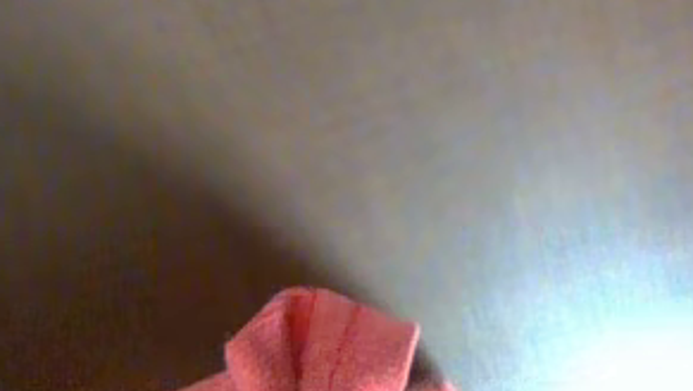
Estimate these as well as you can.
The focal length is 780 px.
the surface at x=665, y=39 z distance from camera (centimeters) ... 20.8
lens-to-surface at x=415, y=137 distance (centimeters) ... 20.7
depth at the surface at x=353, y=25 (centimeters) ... 20.1
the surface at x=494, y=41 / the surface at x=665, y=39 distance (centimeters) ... 4.6
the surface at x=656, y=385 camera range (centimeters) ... 22.4
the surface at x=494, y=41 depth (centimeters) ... 20.4
